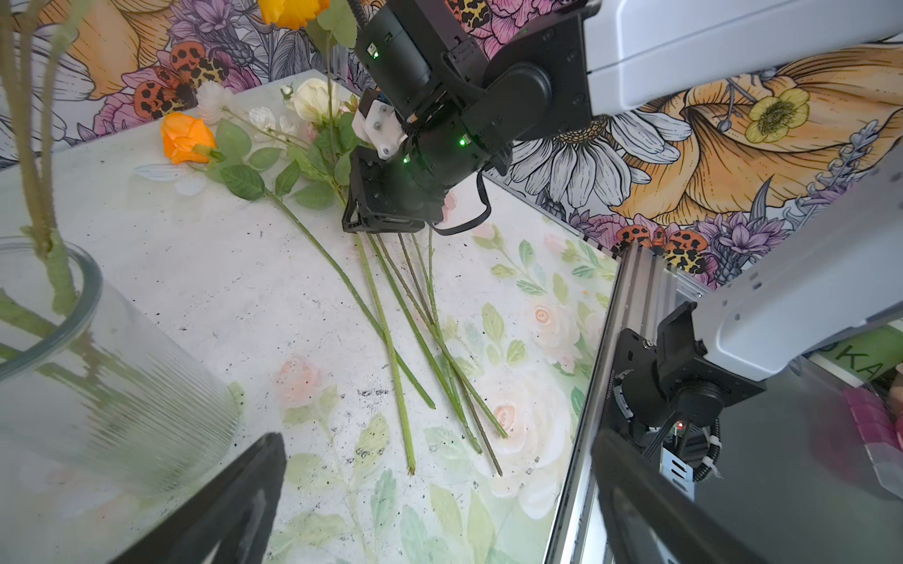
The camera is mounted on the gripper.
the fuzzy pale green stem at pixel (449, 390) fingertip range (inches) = 10.2
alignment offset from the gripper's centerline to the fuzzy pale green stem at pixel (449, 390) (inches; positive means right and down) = (0.3, 6.9)
